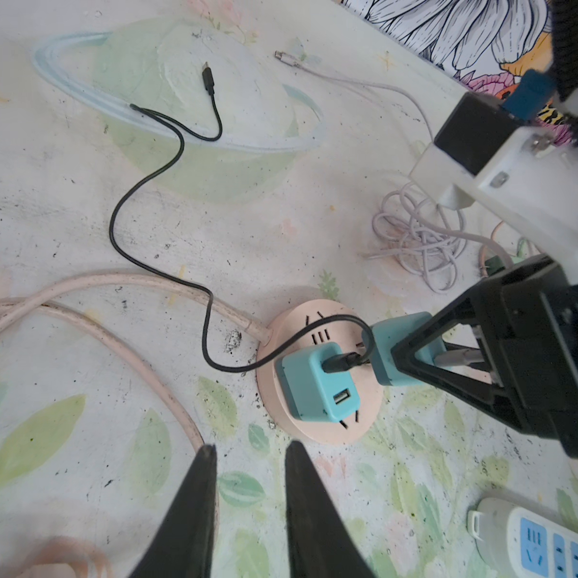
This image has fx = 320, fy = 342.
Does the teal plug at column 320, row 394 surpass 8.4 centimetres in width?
No.

